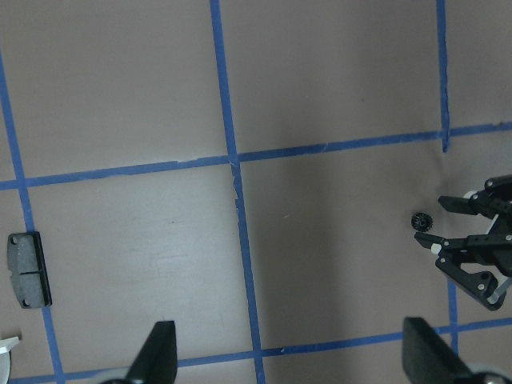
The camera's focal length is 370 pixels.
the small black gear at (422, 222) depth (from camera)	42.8 centimetres.
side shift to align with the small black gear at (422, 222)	17.5 centimetres to the right.
